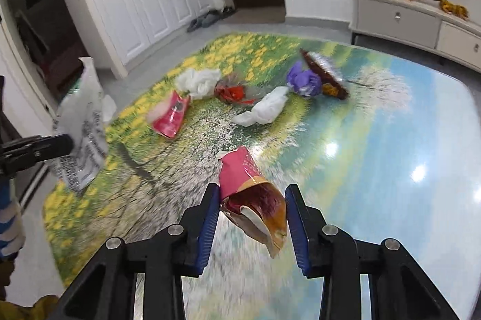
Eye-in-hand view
Planning a pinch grasp: is the white tissue wad at pixel (270, 107) narrower than the 0.01 meters finger gap? (yes/no) No
Work out how long the white tissue wad at pixel (270, 107) is. (Unit: m) A rough figure will do. 0.06 meters
